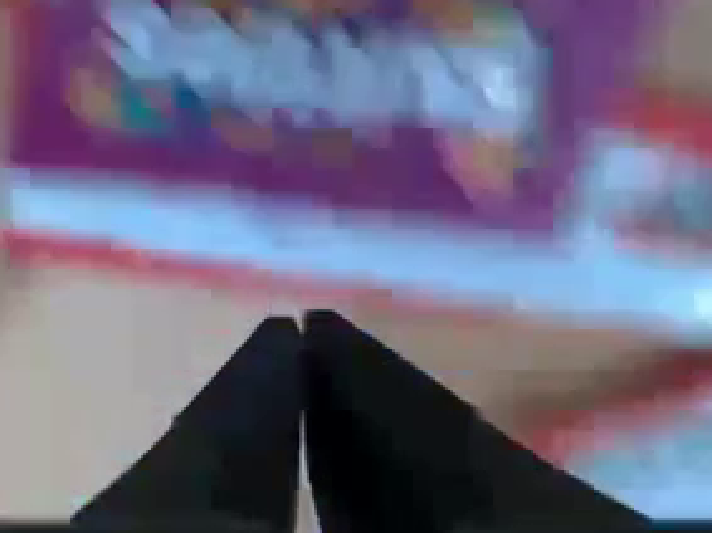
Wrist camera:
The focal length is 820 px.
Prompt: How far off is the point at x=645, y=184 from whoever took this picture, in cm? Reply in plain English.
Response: Along the camera's viewing axis, the point at x=645, y=184 is 13.7 centimetres out.

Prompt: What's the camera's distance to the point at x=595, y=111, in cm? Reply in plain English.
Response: Measured from the camera, the point at x=595, y=111 is 12.8 centimetres away.

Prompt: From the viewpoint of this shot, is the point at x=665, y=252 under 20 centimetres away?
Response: Yep.

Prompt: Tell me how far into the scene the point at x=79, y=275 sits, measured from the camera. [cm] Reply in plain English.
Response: The camera sees the point at x=79, y=275 at a depth of 13.5 centimetres.

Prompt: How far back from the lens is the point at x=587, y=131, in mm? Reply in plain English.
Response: Looking through the camera, the point at x=587, y=131 is about 130 millimetres away.

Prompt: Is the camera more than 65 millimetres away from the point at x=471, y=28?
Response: Yep.

